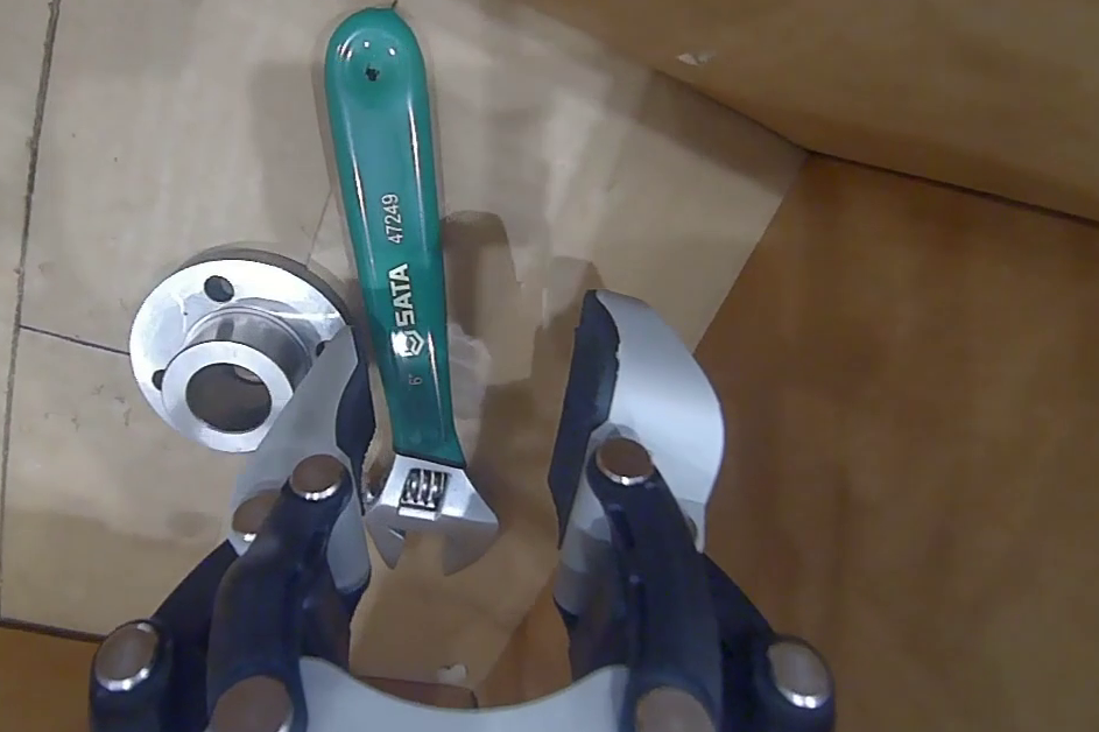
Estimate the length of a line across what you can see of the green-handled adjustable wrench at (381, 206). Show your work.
True size ≈ 12.9 cm
Endpoints: (351, 15), (433, 530)
Apparent size = √((433 − 351)² + (530 − 15)²) = 521 px
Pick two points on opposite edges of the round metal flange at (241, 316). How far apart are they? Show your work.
True size ≈ 4.8 cm
Endpoints: (166, 422), (283, 257)
Apparent size = √((283 − 166)² + (422 − 257)²) = 202 px
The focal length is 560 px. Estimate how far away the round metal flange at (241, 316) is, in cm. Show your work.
Depth = focal length × true size / apparent size = 560 × 4.8 / 202 = 13.3 cm
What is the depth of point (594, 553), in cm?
8.1
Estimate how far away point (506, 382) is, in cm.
16.0
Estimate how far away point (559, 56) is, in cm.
12.6
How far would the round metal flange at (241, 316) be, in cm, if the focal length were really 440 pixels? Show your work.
Depth = focal length × true size / apparent size = 440 × 4.8 / 202 = 10.5 cm
